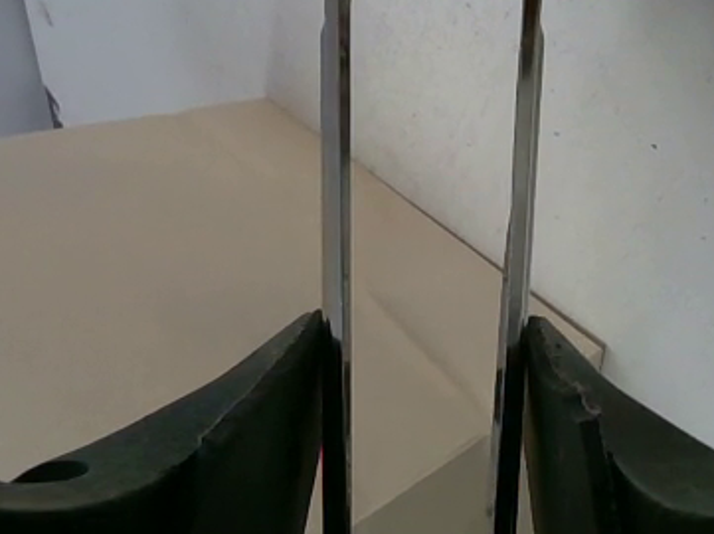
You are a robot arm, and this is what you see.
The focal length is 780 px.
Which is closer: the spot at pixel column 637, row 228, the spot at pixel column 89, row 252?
The spot at pixel column 637, row 228

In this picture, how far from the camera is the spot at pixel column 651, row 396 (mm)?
301 millimetres

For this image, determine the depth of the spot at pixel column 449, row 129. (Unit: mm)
331 millimetres

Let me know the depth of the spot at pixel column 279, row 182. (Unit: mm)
386 millimetres

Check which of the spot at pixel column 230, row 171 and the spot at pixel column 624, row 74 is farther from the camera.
The spot at pixel column 230, row 171

